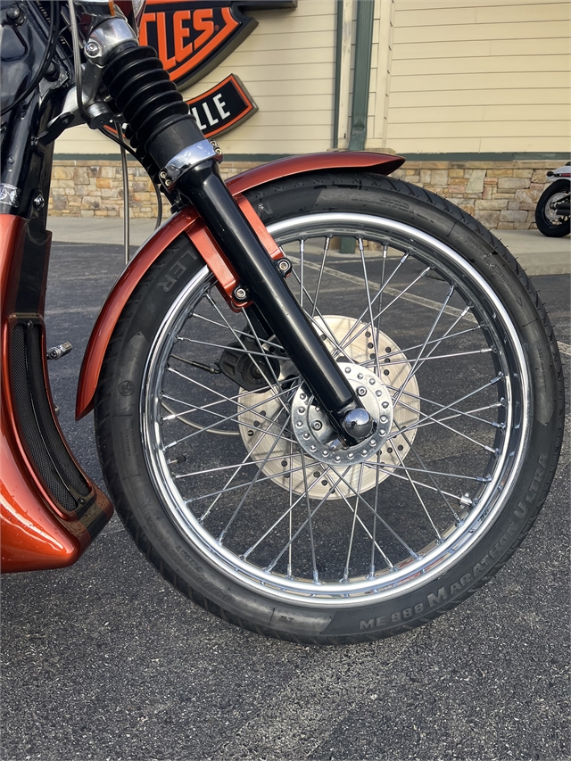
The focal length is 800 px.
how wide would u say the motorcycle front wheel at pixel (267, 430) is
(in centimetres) ~66.9 cm
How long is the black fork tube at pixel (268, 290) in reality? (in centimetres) ~41.1 cm
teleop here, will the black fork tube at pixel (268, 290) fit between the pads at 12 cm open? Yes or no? yes
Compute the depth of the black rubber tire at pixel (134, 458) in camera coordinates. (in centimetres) ~104.9 cm
